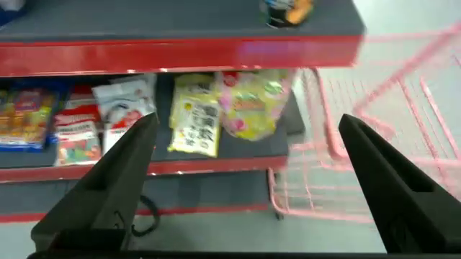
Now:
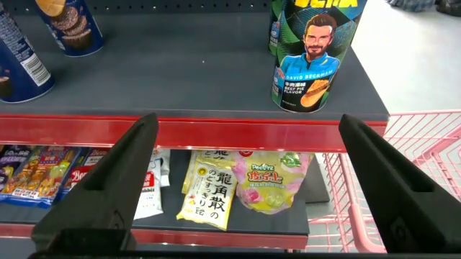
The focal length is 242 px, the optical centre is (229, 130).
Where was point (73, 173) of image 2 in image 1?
[57, 117]
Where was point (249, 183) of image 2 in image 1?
[235, 113]
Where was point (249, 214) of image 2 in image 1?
[235, 141]
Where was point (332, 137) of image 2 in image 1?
[315, 53]
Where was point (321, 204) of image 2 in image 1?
[298, 134]
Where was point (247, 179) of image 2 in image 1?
[233, 109]
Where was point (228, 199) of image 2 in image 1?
[216, 129]
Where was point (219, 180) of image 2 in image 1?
[205, 113]
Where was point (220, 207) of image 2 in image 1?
[208, 137]
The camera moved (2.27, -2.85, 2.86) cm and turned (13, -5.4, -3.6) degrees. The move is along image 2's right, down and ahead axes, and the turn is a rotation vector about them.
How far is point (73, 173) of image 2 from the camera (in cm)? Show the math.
Same point in image 1: (57, 117)
Lens distortion: small
Without the rotation = (57, 117) rotated by (-13, 5.4, 3.6) degrees = (87, 162)
Shift in x = 87 - 73 = 14 px
Pixels from centre = 87 - 229 = -142 px
Depth = (focal length * move right - pixels from centre * move ahead) / shift = (242 * 2.27 - (-142) * 2.86) / 14 = (549.34 - (-406.12)) / 14 = 955.46 / 14 = 68.2 cm
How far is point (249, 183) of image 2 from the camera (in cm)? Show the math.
Same point in image 1: (235, 113)
Lens distortion: small
Without the rotation = (235, 113) rotated by (-13, 5.4, 3.6) degrees = (258, 169)
Shift in y = 169 - 183 = -14 px
Pixels from centre = 169 - 130 = 39 px
Depth = (focal length * move down - pixels from centre * move ahead) / shift = (242 * (-2.85) - 39 * 2.86) / (-14) = (-689.7 - 111.54) / (-14) = -801.24 / (-14) = 57.2 cm
